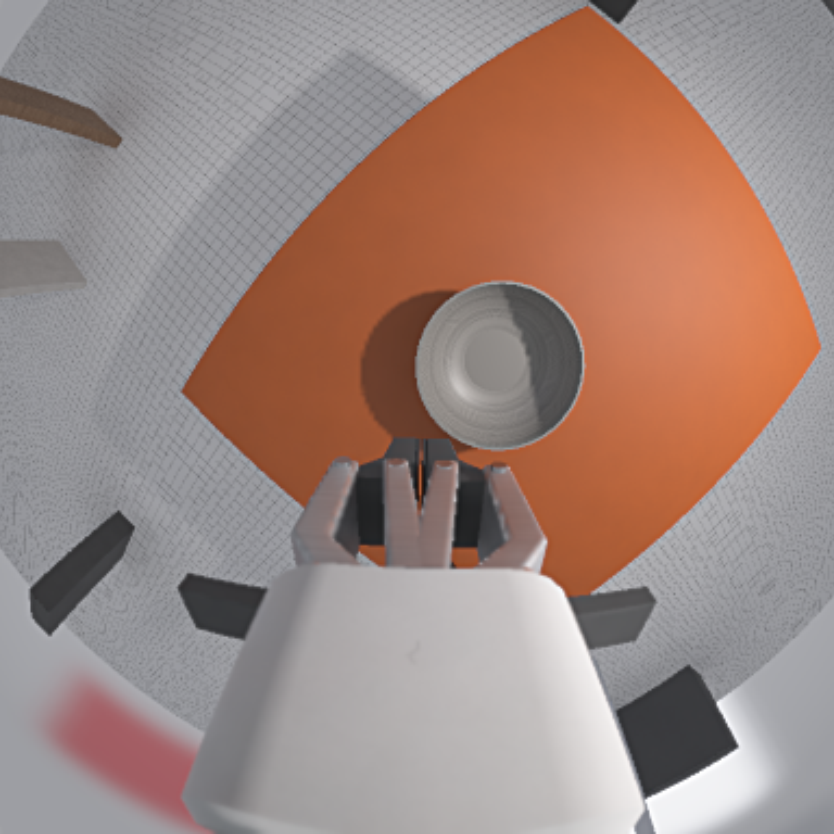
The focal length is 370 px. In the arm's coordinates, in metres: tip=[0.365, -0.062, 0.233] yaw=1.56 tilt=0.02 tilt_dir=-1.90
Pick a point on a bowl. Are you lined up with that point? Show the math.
Bowl: pixel (500, 365)
Where the gripper would land: (429, 353)
Offset right in the image: about 0.084 m
Offset up in the image: about -0.015 m
Image right, in the arm's axes = (cos(yaw), sin(yaw)) = (cos(1.56), sin(1.56)) = (0.011, 1.000)
Image up, in the arm's axes = (-sin(yaw), cos(yaw)) = (-1.000, 0.011)
Move = offset right * image right + offset up * image up = 0.084 * (0.011, 1.000) + (-0.015) * (-1.000, 0.011) = (0.016, 0.084) m
Target = tip + move = (0.365, -0.062) + (0.016, 0.084) = (0.381, 0.022) m
Length of the move = sqrt(0.016^2 + 0.084^2) = 0.086 m
Lined up (within 0.02 m)? 0.086 >= 0.02, so no
